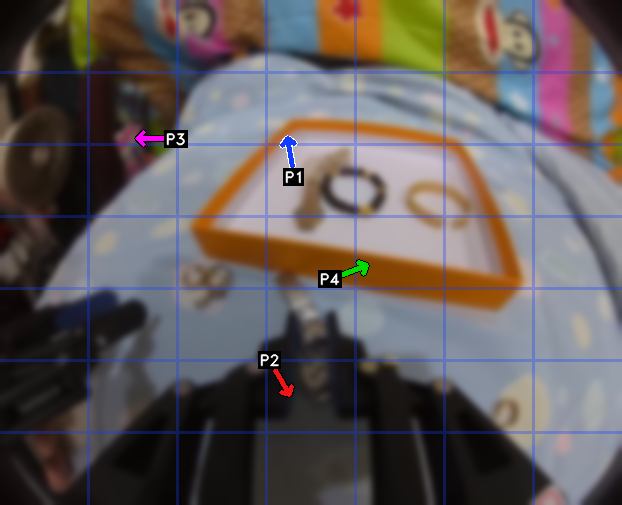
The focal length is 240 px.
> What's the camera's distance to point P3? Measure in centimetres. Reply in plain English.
The estimated depth of point P3 from the camera is 37.2 centimeters.
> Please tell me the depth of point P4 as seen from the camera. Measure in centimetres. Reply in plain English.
Point P4 appears at a camera distance of 12.3 centimeters.
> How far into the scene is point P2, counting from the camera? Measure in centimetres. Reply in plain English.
Judging by eye, point P2 is 6.8 centimeters from the camera.
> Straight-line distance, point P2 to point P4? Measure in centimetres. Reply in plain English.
As the crow flies, point P2 to point P4 is 7.6 centimeters.
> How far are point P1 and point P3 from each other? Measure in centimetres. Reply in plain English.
The estimated distance from point P3 to point P1 is 39.0 centimeters.
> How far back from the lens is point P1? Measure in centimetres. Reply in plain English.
The camera sees point P1 at a depth of 25.7 centimeters.
